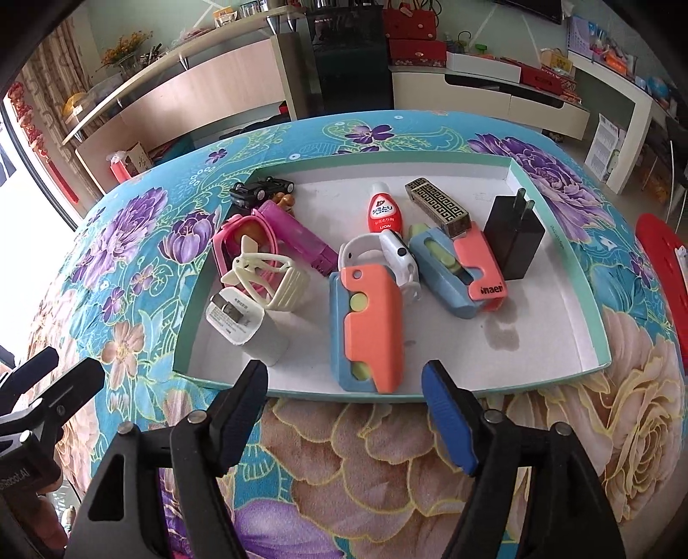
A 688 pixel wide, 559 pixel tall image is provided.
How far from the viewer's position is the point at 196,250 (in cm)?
25.2

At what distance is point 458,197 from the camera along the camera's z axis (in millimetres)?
232

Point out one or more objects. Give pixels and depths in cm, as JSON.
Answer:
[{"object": "red bottle", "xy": [383, 210], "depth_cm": 20.3}, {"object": "black toy car", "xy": [259, 191], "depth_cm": 22.2}, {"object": "patterned box", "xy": [438, 206], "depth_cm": 18.6}, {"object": "orange-and-blue toy", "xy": [370, 327], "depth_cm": 13.9}, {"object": "black charger", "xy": [514, 231], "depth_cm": 14.0}, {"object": "white charger", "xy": [245, 323], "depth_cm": 14.3}]

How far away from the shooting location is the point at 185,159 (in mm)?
393

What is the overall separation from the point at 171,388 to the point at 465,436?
0.672 feet

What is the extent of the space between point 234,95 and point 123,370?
1.530 m

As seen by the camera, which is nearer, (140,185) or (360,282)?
(360,282)

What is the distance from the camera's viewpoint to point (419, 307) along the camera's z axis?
176mm

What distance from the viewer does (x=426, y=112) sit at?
1.116ft

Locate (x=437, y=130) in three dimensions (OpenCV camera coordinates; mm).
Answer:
(138, -240, 309)

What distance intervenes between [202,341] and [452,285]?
0.186m

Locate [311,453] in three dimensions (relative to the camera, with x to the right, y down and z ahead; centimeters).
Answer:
(-1.9, 9.5, 13.7)

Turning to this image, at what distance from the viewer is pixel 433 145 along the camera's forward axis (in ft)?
0.949

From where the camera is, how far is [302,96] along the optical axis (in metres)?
0.973

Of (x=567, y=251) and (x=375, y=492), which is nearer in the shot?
(x=375, y=492)

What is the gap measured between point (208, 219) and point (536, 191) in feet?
1.178

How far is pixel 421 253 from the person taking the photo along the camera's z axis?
0.585 ft

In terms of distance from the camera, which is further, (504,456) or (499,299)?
(499,299)
